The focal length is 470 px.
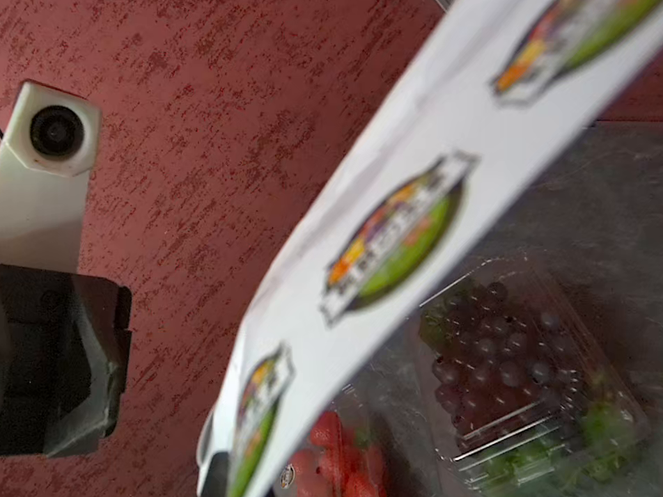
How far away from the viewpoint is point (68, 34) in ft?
1.689

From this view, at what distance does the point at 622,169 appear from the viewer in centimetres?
61.6

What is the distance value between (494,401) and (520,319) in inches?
2.90

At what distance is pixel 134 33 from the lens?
1.777ft

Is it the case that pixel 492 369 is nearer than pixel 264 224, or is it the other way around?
pixel 492 369

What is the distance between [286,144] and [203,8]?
0.651 feet

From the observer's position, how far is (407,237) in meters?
0.067

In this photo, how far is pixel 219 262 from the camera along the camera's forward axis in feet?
2.130

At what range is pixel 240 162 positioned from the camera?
2.057 feet

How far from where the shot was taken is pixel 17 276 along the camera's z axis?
167mm

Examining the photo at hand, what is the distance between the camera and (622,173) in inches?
24.12

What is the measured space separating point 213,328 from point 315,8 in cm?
43.5

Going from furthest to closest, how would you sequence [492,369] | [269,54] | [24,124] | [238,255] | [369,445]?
[238,255] → [269,54] → [369,445] → [492,369] → [24,124]

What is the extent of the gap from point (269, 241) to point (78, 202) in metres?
0.481

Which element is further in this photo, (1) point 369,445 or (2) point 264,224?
(2) point 264,224

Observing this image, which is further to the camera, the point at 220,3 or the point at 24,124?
the point at 220,3

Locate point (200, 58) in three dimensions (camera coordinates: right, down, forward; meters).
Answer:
(-0.171, -0.232, 0.577)

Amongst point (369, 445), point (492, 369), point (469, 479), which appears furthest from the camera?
point (369, 445)

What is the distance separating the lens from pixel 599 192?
0.616m

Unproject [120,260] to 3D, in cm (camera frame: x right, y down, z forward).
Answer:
(-29.0, 1.6, 60.2)

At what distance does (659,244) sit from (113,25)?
2.057ft

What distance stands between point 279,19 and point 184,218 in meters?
0.277

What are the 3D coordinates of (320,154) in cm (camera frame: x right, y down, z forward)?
(-2.1, -12.4, 66.2)
